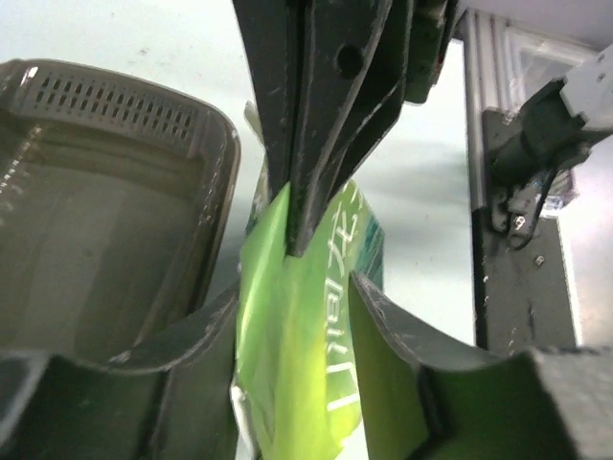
lens-to-surface at (514, 220) distance (inches): 19.5
lens-to-surface at (66, 349) distance (inches): 14.0
lens-to-surface at (450, 430) distance (inches): 2.3
